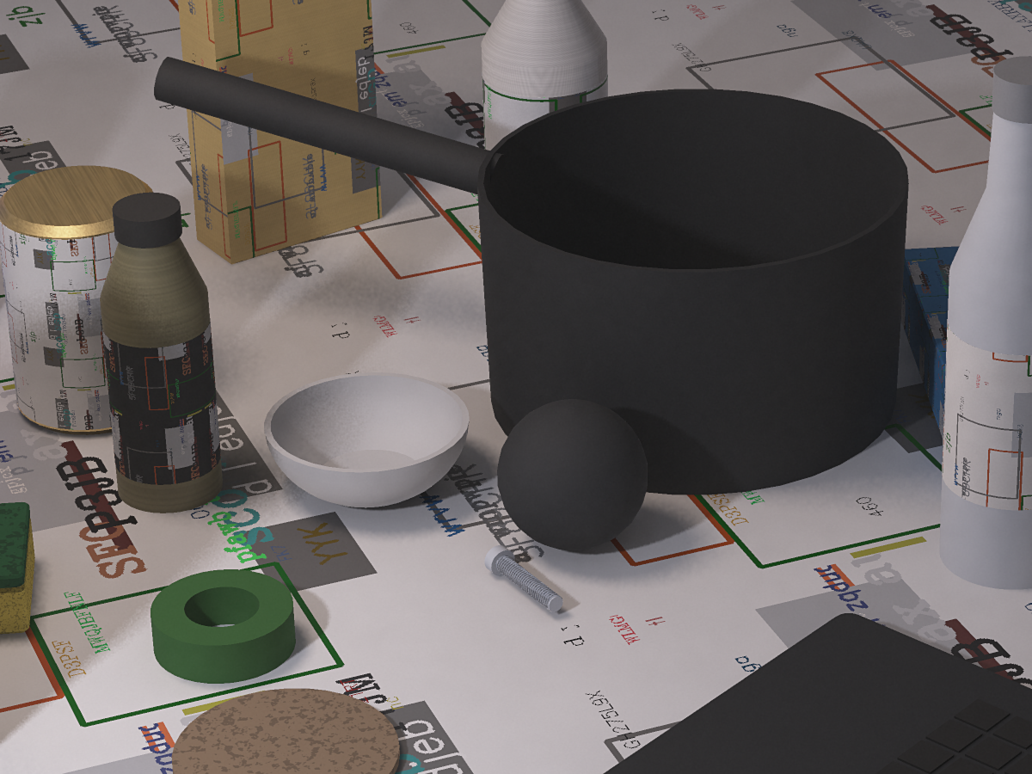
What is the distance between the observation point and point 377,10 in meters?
2.106

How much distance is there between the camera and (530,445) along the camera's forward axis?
1517 mm

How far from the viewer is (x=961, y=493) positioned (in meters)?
1.500

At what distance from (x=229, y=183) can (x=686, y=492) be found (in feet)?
1.103

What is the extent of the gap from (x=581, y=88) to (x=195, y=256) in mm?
227

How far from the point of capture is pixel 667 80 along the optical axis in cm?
200.2

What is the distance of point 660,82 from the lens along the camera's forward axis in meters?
1.999

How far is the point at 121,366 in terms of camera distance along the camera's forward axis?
1.557m

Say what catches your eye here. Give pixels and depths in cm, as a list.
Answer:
- can [61,291]: 161.3 cm
- bottle [159,362]: 155.0 cm

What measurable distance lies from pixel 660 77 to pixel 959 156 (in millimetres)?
197

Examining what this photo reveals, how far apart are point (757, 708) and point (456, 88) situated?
67.3 centimetres

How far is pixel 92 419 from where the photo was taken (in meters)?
1.645

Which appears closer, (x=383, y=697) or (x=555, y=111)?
(x=383, y=697)

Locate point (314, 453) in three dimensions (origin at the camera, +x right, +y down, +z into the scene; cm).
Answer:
(-9.3, 3.1, 161.6)

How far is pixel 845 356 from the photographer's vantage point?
5.189 feet

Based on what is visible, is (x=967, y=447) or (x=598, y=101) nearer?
(x=967, y=447)

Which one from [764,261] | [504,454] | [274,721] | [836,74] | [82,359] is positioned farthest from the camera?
[836,74]

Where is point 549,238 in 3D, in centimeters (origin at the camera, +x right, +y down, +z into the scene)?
(1.6, -7.3, 170.9)
